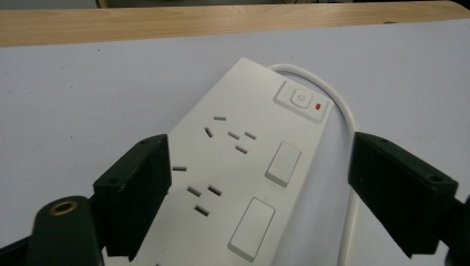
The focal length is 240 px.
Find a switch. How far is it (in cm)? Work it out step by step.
Location: (248, 235)
Edge pixels: (240, 223), (263, 236)
Size in pixels = √((263 − 240)² + (236 − 223)²) = 26 px
True size ≈ 1.3 cm
Distance from the camera = focal length × true size ÷ size in pixels = 240 × 1.3 ÷ 26 = 12.0 cm
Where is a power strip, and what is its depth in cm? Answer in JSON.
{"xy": [245, 139], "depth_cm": 15.4}
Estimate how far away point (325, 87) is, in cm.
22.8
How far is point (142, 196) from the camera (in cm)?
7.3
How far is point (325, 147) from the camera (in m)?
0.192
